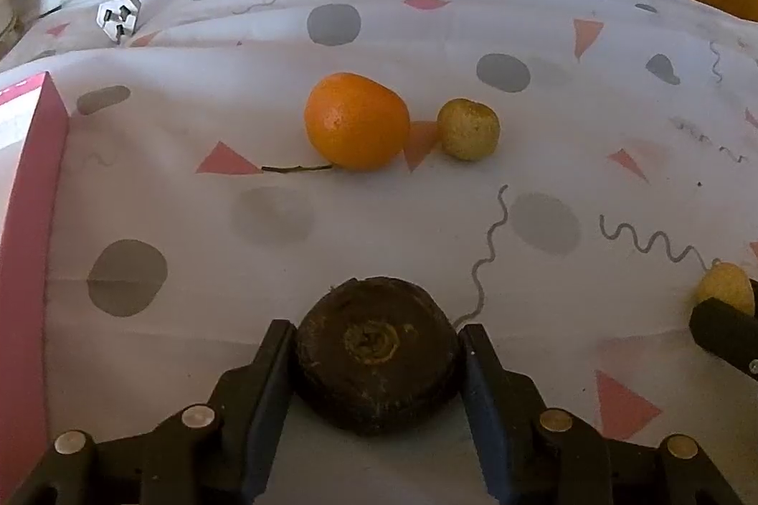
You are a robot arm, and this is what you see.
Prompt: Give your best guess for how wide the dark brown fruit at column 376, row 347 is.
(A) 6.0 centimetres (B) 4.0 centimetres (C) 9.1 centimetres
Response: B

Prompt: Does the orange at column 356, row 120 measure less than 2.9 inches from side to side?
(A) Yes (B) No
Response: A

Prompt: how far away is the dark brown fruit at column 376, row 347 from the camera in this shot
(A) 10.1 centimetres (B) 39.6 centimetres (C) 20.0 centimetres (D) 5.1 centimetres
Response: A

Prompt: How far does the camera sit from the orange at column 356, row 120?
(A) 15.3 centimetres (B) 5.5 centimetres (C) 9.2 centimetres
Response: A

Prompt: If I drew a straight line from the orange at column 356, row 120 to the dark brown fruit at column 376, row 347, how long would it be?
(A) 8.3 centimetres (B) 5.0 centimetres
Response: A

